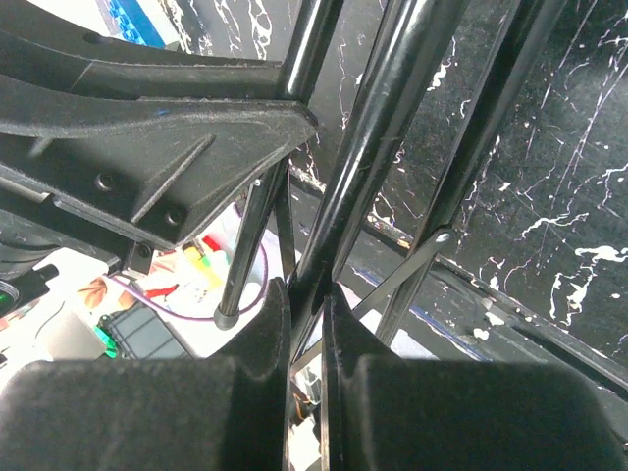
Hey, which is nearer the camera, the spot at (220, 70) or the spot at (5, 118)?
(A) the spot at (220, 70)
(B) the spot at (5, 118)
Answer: B
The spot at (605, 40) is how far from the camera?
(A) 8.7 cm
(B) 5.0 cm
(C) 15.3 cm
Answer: C
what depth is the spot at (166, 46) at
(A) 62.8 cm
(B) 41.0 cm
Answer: B
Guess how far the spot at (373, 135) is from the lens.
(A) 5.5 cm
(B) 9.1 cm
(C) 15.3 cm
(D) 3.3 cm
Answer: B
